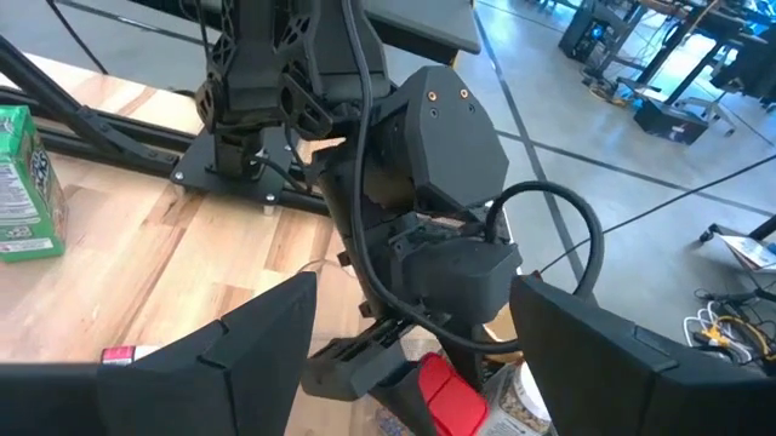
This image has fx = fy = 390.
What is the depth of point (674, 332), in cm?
181.3
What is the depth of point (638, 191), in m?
2.702
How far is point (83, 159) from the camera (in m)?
0.462
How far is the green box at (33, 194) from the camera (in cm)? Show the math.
Physical span ≈ 12.1 cm
Edge pixels: (33, 125), (33, 258)
Apparent span = 258 − 125 = 133 px
Depth = focal length × physical span ÷ apparent span = 390 × 12.1 ÷ 133 = 35.5 cm
